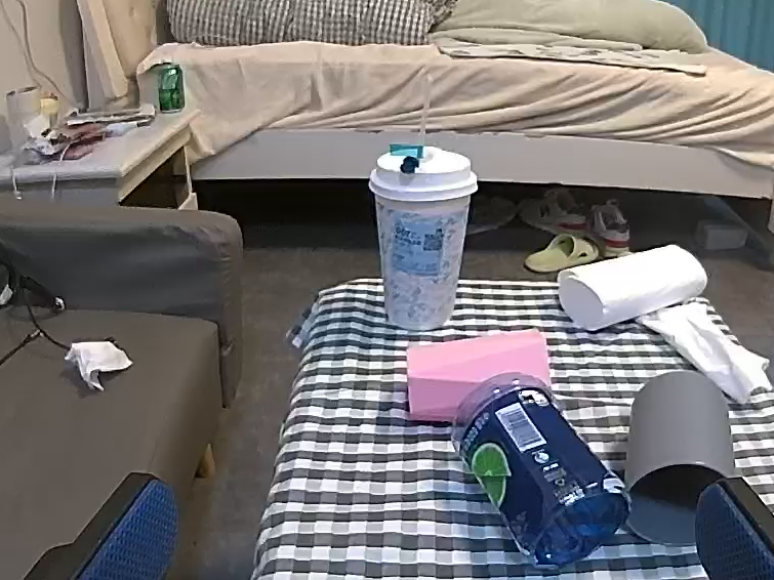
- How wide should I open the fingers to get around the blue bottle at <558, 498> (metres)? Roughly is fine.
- I'd put it at 0.06 metres.
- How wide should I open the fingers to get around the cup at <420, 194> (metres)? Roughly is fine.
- I'd put it at 0.07 metres.
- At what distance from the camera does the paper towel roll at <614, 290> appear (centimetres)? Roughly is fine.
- Looks like 56 centimetres.
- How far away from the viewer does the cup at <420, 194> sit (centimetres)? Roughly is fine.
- 48 centimetres from the camera.
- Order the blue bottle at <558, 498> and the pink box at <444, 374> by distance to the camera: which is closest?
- I'd say the blue bottle.
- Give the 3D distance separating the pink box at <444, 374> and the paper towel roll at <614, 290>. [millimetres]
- That's roughly 214 millimetres.
